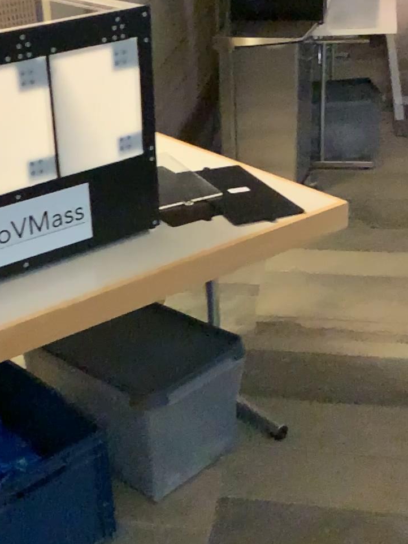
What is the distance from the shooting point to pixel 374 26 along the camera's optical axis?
4.64 metres

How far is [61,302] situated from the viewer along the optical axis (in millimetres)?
1819

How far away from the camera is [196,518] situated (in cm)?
231

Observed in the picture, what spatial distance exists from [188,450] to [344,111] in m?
2.77

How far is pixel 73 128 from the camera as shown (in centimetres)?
187

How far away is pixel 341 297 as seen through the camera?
10.9 feet

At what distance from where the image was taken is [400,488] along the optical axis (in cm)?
240

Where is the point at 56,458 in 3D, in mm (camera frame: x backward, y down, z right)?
(-2084, 429, -338)

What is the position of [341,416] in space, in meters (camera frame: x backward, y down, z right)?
(-2.70, 0.42, 0.40)

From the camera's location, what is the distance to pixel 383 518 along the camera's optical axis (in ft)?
7.54

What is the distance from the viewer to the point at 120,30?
1.85 metres

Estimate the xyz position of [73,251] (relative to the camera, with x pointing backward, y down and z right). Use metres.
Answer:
(-1.98, -0.05, -0.29)

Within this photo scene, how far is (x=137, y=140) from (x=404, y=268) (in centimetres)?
182

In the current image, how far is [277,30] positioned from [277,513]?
270cm

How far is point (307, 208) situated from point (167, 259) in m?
0.40

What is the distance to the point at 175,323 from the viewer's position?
2554 mm
